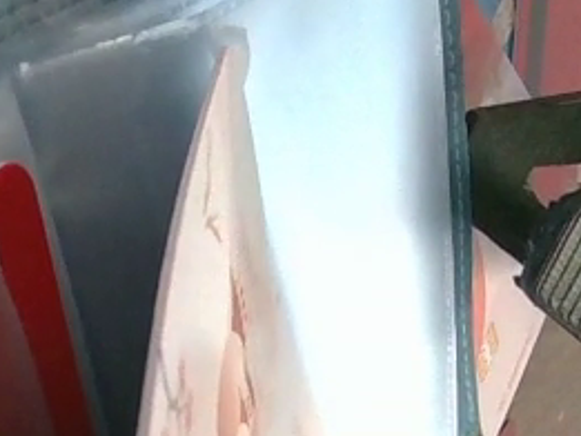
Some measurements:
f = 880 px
Q1. What's the z-distance of the spot at (x=330, y=401) from the camera?
A1. 113mm

Q2. Compute the norm of the vector from the spot at (x=381, y=388) to the spot at (x=107, y=368).
A2. 54mm

Q3. distance from camera to the spot at (x=455, y=61)?
A3. 135mm

